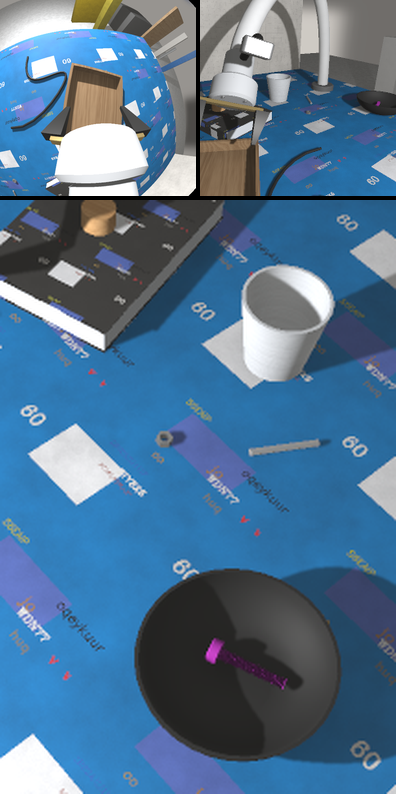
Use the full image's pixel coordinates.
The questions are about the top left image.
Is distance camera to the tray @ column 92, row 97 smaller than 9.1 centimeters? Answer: No
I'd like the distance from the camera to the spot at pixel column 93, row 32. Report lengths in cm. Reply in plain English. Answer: The spot at pixel column 93, row 32 sits about 26.8 centimeters away.
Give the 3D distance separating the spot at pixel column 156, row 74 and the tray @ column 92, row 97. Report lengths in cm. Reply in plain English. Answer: They're about 38.1 centimeters apart.
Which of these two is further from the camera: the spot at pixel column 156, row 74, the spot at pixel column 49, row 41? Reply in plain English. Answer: I think the spot at pixel column 156, row 74.
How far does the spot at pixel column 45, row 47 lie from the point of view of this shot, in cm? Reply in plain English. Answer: It's 19.1 centimeters away.
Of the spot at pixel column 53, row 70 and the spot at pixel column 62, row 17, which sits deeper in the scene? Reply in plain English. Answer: That's the spot at pixel column 62, row 17.
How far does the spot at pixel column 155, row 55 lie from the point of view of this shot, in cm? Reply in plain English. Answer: Estimated at 181.1 centimeters.
